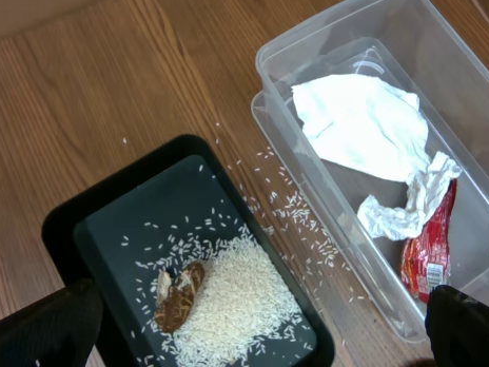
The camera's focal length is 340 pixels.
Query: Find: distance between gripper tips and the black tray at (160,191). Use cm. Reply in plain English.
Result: Distance is 31.3cm.
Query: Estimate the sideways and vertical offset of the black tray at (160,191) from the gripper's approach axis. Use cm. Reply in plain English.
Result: The gripper should go 11.8cm to the left and 11.0cm down.
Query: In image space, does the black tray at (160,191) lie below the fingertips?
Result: No.
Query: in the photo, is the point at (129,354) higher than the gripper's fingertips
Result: No.
